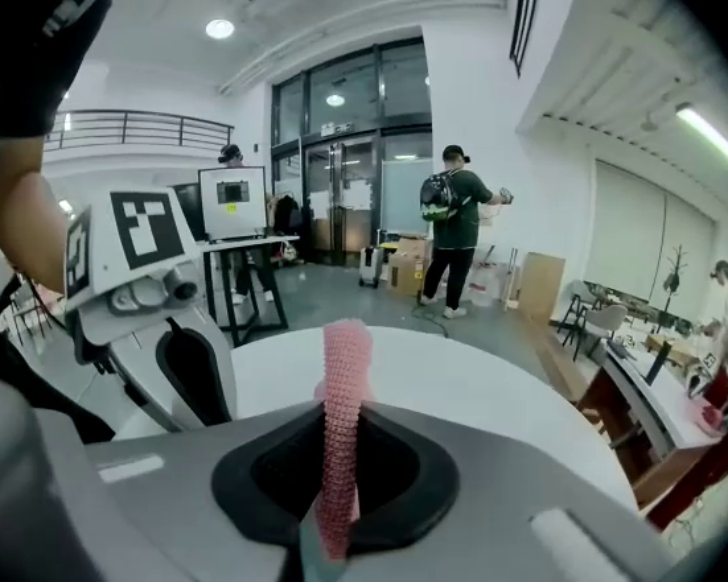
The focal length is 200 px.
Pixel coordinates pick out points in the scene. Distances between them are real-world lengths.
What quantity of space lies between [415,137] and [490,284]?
2719 millimetres

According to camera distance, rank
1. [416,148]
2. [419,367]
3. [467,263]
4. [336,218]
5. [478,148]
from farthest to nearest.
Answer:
[336,218], [416,148], [478,148], [467,263], [419,367]

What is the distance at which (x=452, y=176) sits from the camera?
5.769 feet

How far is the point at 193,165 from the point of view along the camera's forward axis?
3.273 metres

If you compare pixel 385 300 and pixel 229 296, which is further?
pixel 385 300

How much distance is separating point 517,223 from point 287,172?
4721 mm

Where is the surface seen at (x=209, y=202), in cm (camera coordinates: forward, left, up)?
(103.9, 100.4, 60.6)

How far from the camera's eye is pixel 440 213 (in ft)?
6.145

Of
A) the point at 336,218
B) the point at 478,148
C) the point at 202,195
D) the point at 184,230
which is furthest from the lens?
the point at 336,218

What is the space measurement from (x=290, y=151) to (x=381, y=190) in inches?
95.87

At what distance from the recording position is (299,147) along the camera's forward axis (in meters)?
3.730

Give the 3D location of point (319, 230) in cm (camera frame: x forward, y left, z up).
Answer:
(423.6, 97.0, 134.8)

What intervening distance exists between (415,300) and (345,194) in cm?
258.5

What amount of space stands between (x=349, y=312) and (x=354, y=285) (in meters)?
0.904

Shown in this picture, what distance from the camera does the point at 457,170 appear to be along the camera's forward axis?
1744 millimetres

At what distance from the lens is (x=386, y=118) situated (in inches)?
118.09

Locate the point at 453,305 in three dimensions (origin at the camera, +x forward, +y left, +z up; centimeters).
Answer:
(206.6, -95.8, -14.8)

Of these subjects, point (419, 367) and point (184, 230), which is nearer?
point (184, 230)

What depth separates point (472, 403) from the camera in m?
0.194

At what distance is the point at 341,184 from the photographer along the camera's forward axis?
3.738 metres

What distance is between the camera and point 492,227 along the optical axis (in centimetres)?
270.5

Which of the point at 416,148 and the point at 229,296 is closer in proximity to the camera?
the point at 229,296

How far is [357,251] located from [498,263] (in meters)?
2.553
